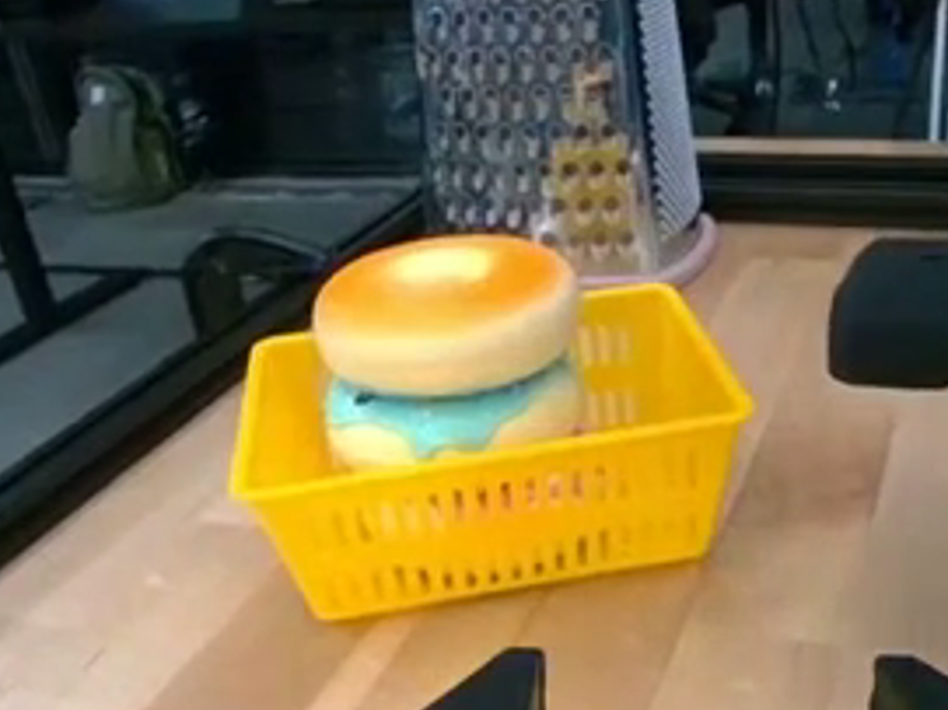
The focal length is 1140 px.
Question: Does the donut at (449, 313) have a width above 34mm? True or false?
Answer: True

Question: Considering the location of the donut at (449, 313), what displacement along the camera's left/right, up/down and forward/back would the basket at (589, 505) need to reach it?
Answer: 41mm left / 56mm up / 10mm back

